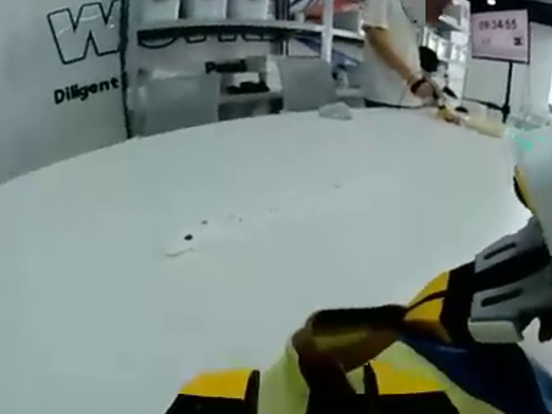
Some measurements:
Input: Is the separation between the spot at (147, 69) and the camera under 4 m?
Output: Yep.
Input: Depth reading at the spot at (285, 19)? Roughly is fine.
Output: Approximately 2.6 m.
Input: What's the distance to the spot at (189, 76) from the camera position? Roughly is fine.
Output: Approximately 1.7 m.
Input: What's the distance to the spot at (111, 240) from the camera position? Roughly is fine.
Output: Approximately 0.3 m.
